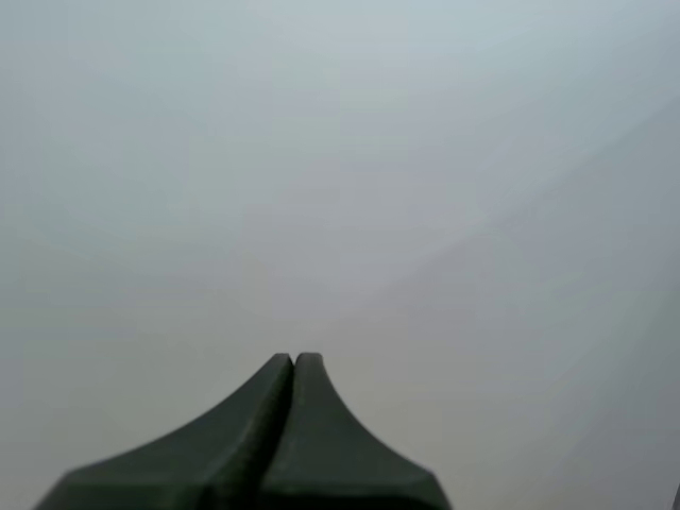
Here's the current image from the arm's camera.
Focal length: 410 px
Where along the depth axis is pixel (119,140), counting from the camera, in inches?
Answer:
11.9 inches
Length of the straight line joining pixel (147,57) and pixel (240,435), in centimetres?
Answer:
31.1 centimetres
